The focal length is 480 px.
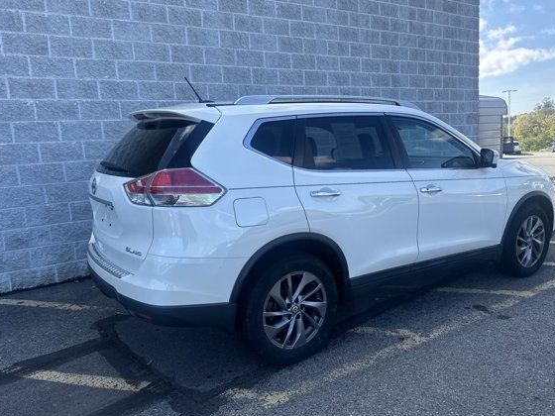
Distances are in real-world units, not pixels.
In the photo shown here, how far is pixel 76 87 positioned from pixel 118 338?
2900 mm

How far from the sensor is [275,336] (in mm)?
3410

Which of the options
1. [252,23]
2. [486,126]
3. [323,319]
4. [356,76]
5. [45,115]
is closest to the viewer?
[323,319]

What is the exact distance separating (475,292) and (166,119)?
3.42m

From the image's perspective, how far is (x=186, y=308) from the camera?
3.01 metres

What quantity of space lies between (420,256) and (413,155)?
872 millimetres

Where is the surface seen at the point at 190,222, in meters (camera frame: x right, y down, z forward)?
(-0.53, 0.09, 2.96)

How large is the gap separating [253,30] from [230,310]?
4.57 metres

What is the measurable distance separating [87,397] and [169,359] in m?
0.65

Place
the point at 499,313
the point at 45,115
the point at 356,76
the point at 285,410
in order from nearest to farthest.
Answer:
the point at 285,410
the point at 499,313
the point at 45,115
the point at 356,76

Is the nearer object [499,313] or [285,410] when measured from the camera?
[285,410]

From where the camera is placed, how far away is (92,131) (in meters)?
5.48

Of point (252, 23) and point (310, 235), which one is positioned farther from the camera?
point (252, 23)

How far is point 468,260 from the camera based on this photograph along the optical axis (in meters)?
4.54

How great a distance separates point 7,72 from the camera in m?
4.96

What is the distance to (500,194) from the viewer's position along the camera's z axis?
472 centimetres

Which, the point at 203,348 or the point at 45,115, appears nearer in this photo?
the point at 203,348

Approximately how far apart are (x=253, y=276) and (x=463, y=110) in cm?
772

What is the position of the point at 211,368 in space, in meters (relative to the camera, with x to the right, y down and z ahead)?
(-0.47, 1.16, 3.48)

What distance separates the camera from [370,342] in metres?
3.82

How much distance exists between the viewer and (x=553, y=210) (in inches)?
210

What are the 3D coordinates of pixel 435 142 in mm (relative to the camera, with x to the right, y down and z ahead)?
(1456, -608, 4466)

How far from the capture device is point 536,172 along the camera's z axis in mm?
5154
